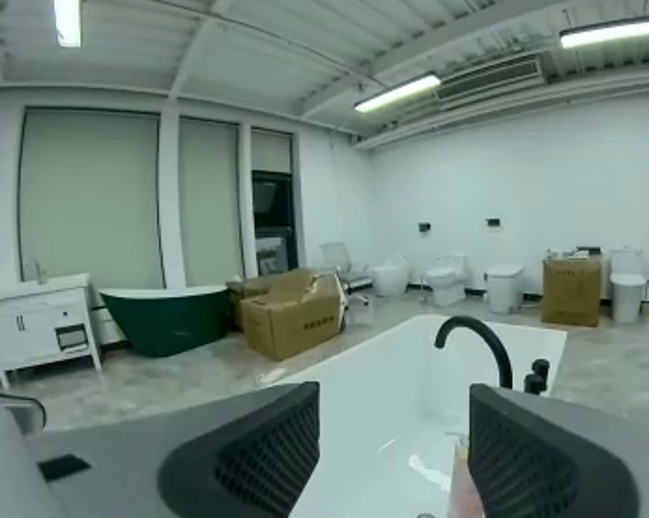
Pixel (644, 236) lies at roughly 1.85m from the camera.
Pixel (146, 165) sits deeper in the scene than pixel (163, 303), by 0.61m.
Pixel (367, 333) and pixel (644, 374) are 2.39m apart.
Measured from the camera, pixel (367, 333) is 2.82m away.
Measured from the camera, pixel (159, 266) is 3.31m away.
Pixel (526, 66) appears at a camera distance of 2.10m.
